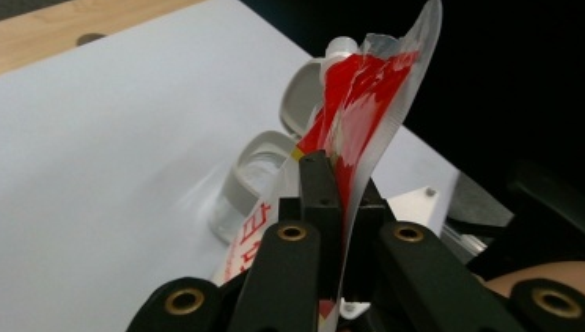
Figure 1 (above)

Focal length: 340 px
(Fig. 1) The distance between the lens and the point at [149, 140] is 37 cm.
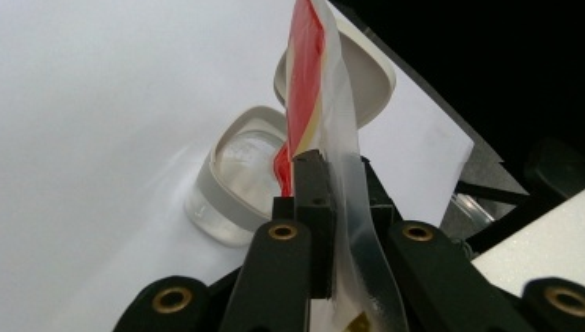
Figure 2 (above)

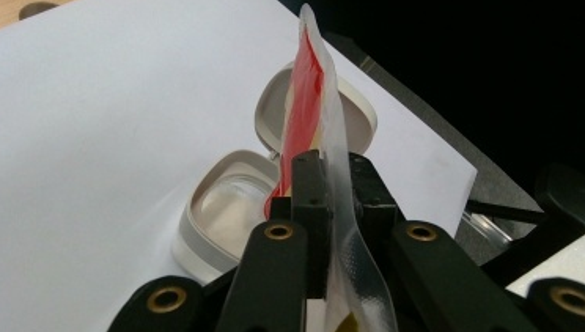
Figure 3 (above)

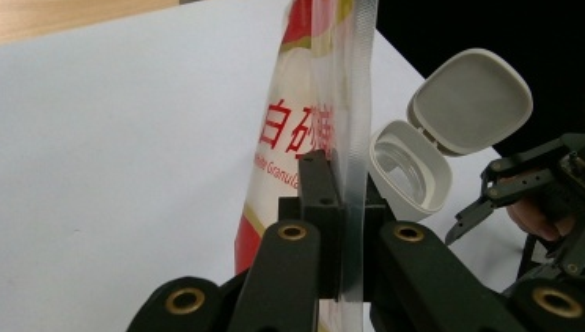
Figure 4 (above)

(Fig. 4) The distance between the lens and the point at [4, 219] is 21 cm.
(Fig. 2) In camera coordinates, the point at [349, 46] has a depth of 20 cm.
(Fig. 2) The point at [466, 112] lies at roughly 111 cm from the camera.
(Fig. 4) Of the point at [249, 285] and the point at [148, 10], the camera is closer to the point at [249, 285].
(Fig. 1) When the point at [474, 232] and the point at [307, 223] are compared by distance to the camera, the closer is the point at [307, 223].
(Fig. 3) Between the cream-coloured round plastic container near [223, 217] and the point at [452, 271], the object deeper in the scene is the cream-coloured round plastic container near [223, 217].
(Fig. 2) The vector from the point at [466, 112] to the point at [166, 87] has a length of 104 cm.
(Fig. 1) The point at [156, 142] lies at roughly 38 cm from the camera.
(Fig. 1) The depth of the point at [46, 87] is 36 cm.
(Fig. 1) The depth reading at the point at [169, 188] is 35 cm.
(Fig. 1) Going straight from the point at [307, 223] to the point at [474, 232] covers 162 cm.
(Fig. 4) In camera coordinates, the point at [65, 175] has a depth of 24 cm.
